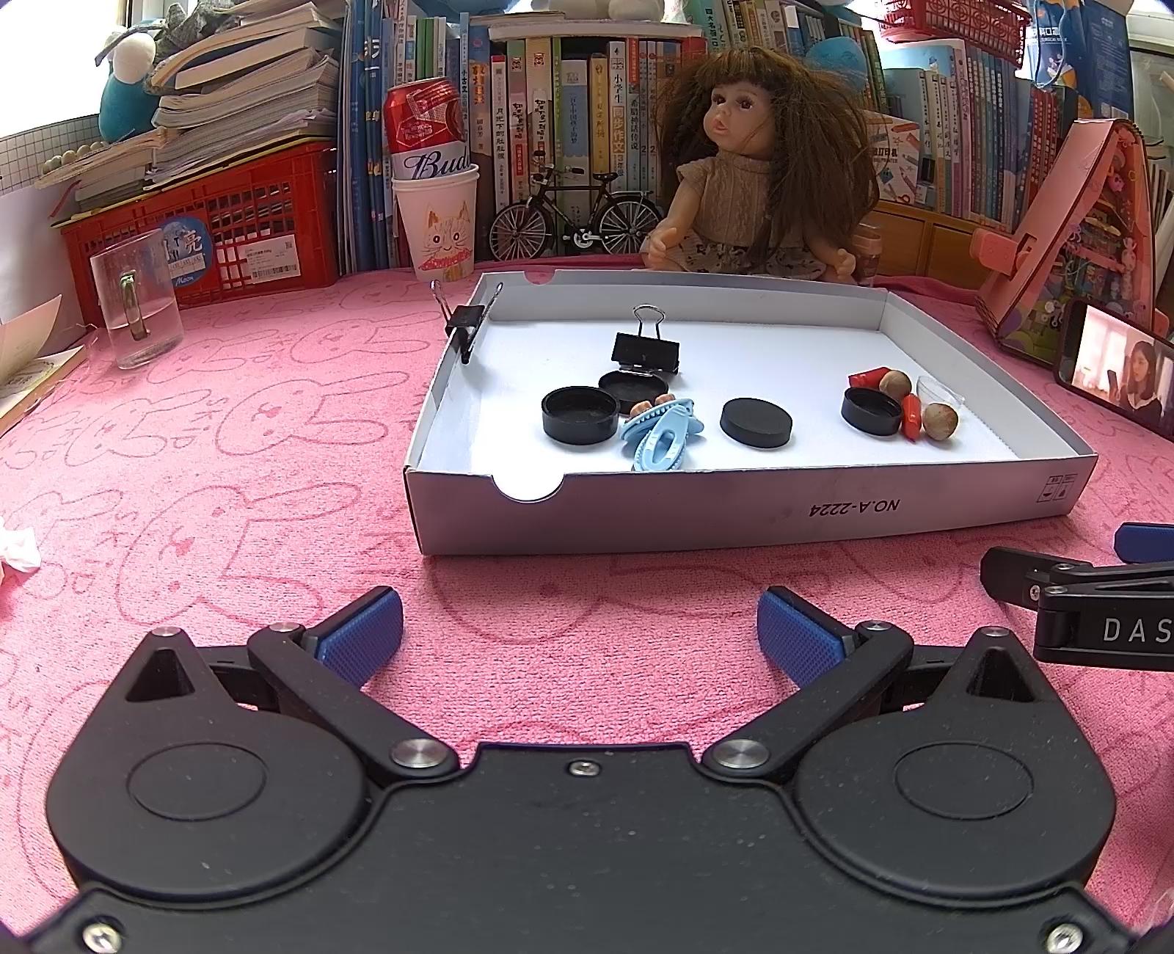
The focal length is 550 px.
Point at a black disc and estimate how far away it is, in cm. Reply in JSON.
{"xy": [756, 422], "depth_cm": 23.6}
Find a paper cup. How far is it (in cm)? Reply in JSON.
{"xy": [434, 183], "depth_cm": 39.5}
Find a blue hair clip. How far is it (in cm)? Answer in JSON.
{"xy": [661, 433], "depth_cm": 21.5}
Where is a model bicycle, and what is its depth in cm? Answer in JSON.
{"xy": [577, 213], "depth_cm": 49.9}
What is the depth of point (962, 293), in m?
0.470
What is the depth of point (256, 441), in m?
0.237
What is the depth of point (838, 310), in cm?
36.0
